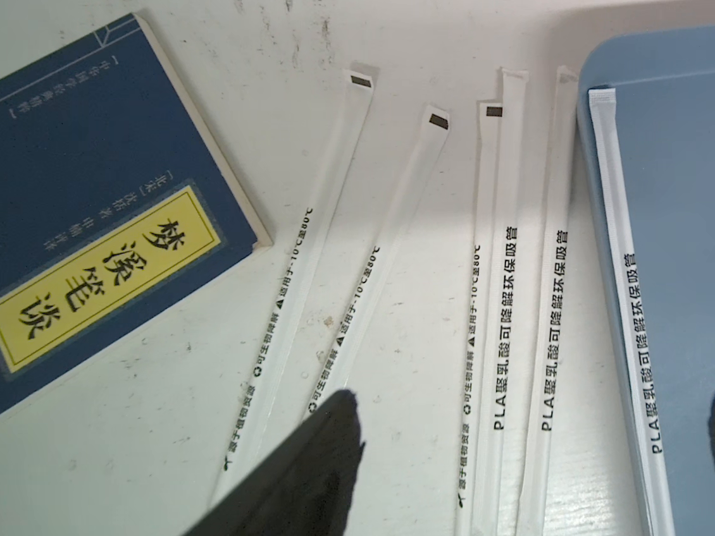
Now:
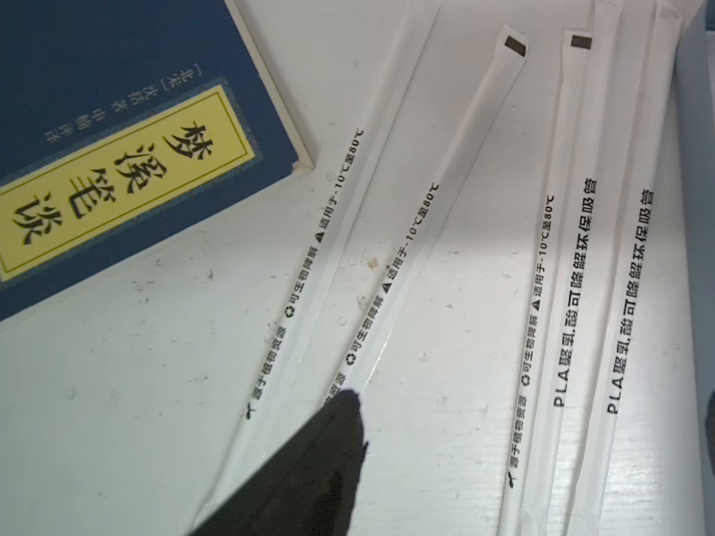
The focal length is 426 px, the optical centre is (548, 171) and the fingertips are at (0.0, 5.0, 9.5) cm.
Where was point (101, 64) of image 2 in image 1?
[89, 180]
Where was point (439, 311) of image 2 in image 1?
[389, 357]
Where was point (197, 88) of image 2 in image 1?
[169, 190]
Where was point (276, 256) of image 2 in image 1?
[244, 324]
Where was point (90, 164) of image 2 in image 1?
[82, 265]
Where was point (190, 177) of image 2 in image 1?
[167, 265]
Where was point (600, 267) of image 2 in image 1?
[525, 302]
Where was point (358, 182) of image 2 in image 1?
[311, 253]
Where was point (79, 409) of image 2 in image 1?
[78, 478]
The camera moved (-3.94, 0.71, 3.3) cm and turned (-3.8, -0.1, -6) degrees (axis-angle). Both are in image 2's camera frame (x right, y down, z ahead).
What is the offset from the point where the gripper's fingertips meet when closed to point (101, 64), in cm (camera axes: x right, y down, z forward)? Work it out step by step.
Match in image 1: (89, 180)
Lens distortion: small, but non-square pixels can throw off triangulation
Estimated depth ≈ 16.1 cm
Right of the camera ≈ -17.0 cm
Down from the camera ≈ -3.8 cm
Offset = (right, down, depth) - fingertips = (-17.0, -3.8, 16.1) - (0.0, 5.0, 9.5) = (-17.0, -8.8, 6.6) cm
Is that point where the fingertips would close? no
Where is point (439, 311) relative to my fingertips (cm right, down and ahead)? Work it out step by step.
Match in image 1: (389, 357)
Lens distortion: small
Without the rotation = (389, 357) rotated by (3.8, 0.1, 6) degrees = (377, 307)
Parallax in x = 377 - 439 = -62 px
Pixels from centre = 377 - 548 = -171 px
Depth = (focal length · move right - pixels from centre · move ahead) / parallax = (426 · (-3.94) - (-171) · 3.3) / (-62) = (-1678.44 - (-564.3)) / (-62) = -1114.14 / (-62) = 18.0 cm
Right of the camera ≈ -4.6 cm
Down from the camera ≈ 5.6 cm
Offset = (right, down, depth) - fingertips = (-4.6, 5.6, 18.0) - (0.0, 5.0, 9.5) = (-4.6, 0.6, 8.5) cm
Is that point where the fingertips would close? no
